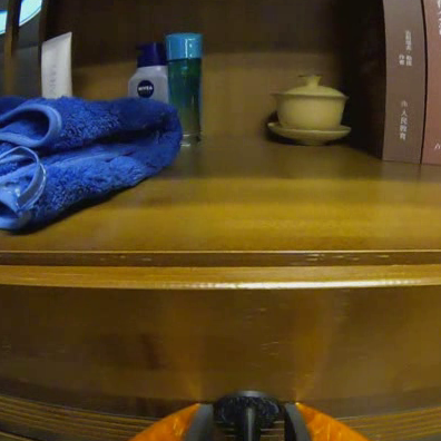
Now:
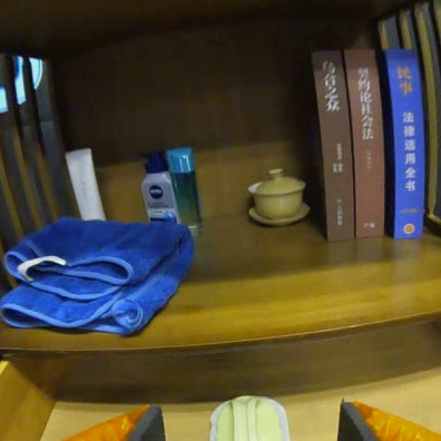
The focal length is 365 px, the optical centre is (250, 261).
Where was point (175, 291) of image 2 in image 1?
[135, 181]
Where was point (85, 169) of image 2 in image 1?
[59, 57]
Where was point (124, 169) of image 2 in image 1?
[112, 71]
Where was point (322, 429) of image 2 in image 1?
out of view
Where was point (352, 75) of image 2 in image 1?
out of view
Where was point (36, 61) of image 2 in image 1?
out of view
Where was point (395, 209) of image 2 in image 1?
out of view
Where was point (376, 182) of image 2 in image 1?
out of view
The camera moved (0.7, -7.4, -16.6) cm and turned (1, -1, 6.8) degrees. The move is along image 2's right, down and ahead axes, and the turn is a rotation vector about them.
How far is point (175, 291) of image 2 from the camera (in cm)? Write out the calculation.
Match in image 1: (135, 181)
Lens distortion: too large to triangulate
Estimated depth ≈ 36.6 cm
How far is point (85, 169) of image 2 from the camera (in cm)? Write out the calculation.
Match in image 1: (59, 57)
Lens distortion: too large to triangulate
Estimated depth ≈ 47.1 cm
